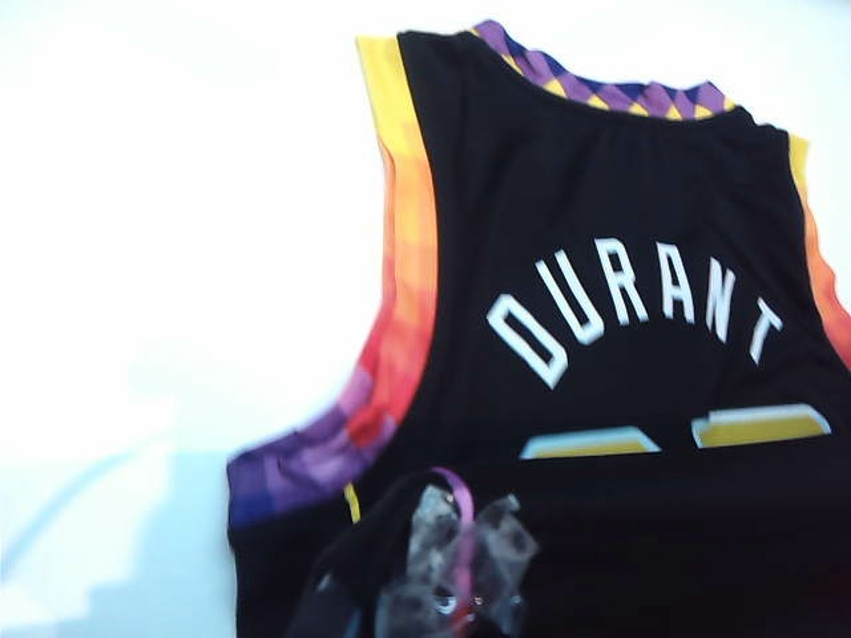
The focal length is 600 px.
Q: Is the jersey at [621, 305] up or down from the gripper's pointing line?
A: down
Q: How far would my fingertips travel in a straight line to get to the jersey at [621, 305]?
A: about 23.7 centimetres
